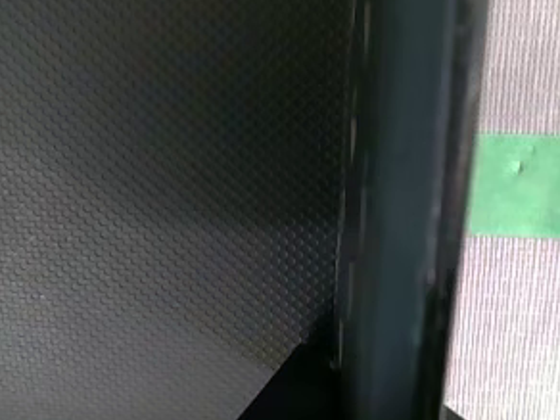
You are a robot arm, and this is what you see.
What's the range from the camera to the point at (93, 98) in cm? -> 12 cm.
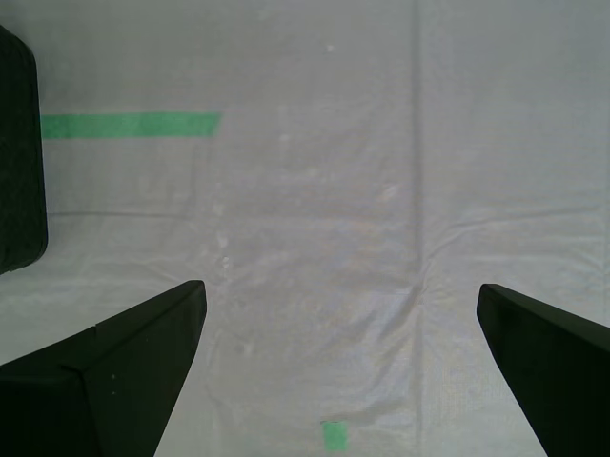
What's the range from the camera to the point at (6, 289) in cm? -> 29 cm.
